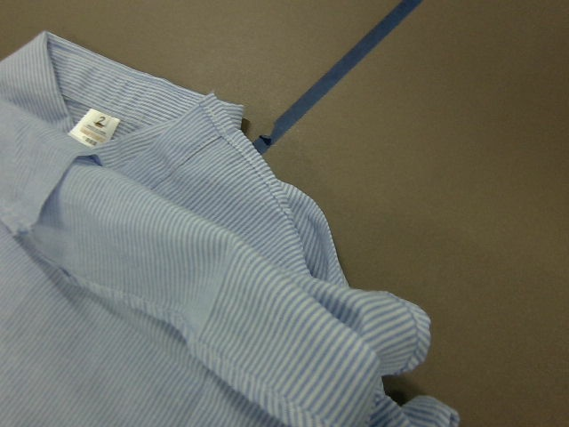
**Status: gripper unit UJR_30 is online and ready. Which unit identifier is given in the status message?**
The status message gives the unit identifier UJR_30.

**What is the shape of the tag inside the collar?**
The tag is roughly rectangular.

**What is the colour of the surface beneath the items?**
Greyish brown

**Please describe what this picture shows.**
A blue and white striped garment with a small label inside its collar lies loosely spread on a plain brownish surface marked with a strip of blue tape.

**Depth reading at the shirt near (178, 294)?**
Around 19.0 cm

